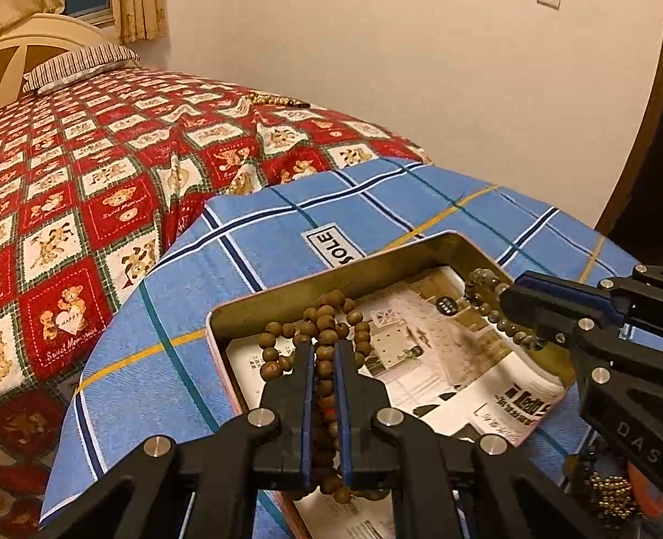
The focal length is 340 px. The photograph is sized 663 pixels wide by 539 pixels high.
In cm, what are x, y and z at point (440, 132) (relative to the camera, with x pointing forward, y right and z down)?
(127.0, 45.6, -56.7)

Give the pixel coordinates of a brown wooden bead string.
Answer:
[325,319]

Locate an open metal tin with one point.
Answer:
(229,317)

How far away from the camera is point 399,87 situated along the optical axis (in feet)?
4.184

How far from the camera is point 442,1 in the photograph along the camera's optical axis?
0.928 metres

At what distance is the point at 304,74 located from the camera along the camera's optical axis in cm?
157.2

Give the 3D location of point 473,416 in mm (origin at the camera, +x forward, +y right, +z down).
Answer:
(186, 91, 93)

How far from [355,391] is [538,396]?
17.4 centimetres

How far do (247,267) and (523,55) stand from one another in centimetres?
122.0

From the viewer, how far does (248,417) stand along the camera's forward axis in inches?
3.03

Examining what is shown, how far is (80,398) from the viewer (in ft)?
0.526

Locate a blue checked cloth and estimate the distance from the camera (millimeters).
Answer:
[262,237], 270 millimeters

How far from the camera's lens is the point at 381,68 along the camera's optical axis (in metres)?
1.280

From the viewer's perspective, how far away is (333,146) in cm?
45.7

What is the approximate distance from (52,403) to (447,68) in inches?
56.96

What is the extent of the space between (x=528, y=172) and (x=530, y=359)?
1151 millimetres

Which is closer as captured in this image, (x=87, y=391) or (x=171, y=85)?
(x=87, y=391)

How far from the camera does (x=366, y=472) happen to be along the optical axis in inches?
2.57

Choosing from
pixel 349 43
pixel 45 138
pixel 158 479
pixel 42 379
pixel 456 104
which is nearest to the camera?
pixel 158 479

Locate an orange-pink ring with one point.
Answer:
[646,484]

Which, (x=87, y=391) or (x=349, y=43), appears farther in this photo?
(x=349, y=43)
